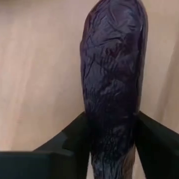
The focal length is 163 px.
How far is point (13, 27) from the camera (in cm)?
11.0
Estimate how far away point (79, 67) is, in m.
0.113
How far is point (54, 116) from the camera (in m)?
0.113
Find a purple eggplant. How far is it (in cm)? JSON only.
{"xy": [113, 75], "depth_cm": 7.8}
